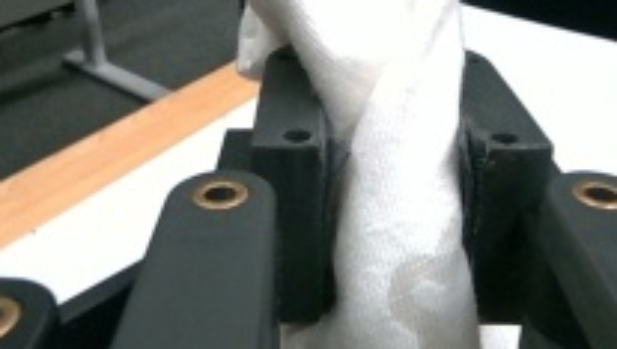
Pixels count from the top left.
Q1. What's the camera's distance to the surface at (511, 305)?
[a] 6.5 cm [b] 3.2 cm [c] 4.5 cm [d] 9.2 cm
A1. d

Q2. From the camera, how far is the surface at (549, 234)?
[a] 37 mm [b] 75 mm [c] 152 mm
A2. b

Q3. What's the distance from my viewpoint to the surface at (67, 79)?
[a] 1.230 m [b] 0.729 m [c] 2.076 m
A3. c

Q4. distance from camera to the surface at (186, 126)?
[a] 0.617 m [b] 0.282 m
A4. a

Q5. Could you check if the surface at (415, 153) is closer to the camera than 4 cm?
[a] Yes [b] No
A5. b

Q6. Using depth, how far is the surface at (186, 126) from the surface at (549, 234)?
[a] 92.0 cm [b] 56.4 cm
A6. b

